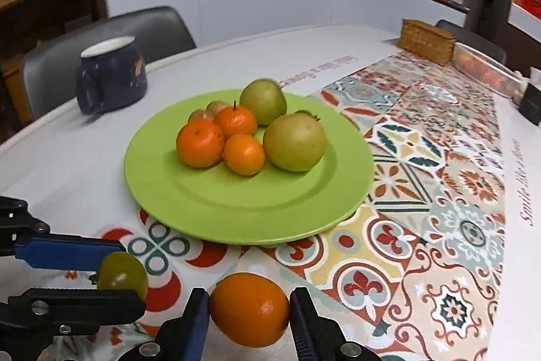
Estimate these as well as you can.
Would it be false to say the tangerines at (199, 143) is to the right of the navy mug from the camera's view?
no
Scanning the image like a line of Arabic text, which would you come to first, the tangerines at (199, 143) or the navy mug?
the tangerines
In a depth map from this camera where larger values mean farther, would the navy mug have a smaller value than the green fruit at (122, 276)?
no
